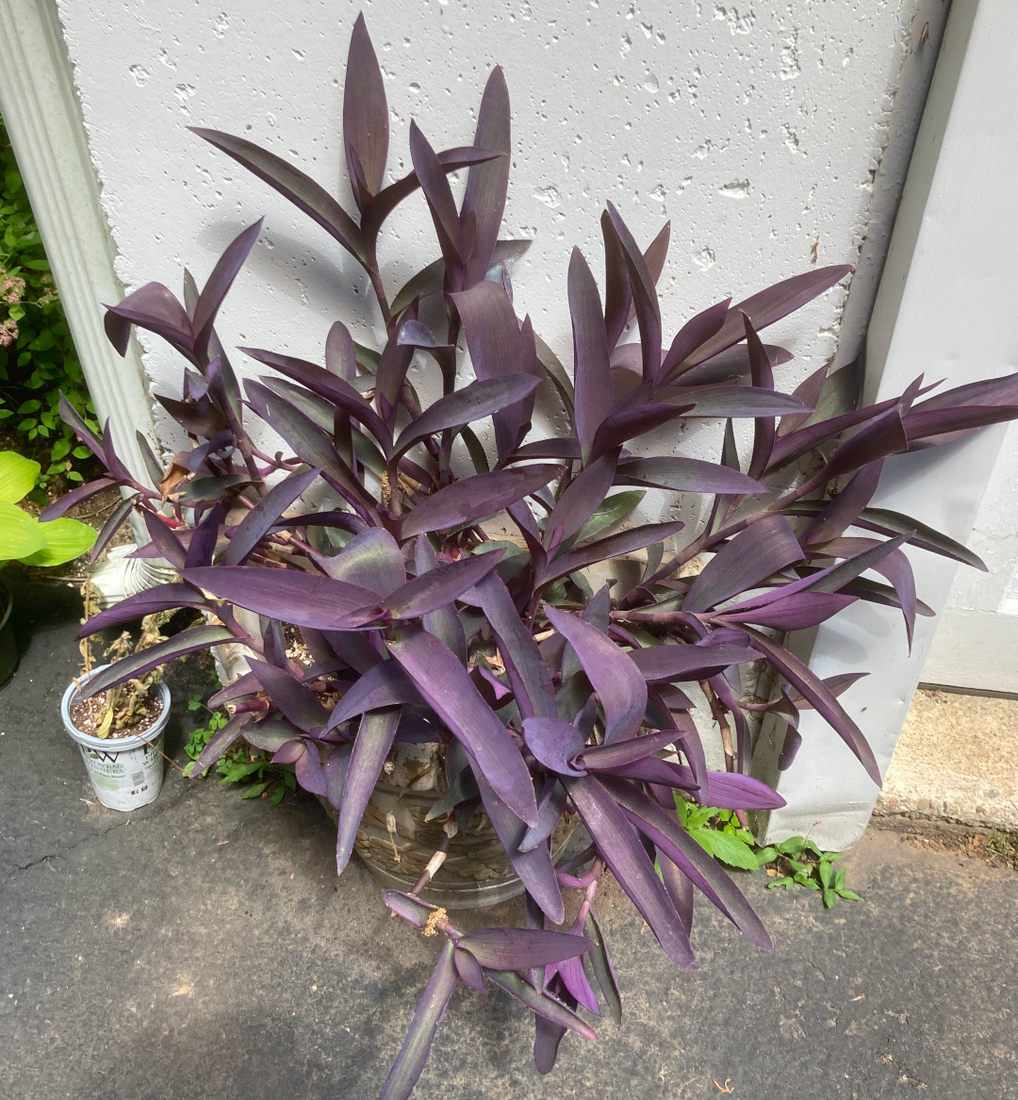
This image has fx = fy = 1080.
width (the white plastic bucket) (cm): 9.8
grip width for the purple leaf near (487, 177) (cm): 2.9
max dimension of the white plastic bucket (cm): 14.0
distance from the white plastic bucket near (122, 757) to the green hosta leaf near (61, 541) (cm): 22.3
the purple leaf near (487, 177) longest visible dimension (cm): 16.1
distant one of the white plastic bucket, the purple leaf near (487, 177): white plastic bucket
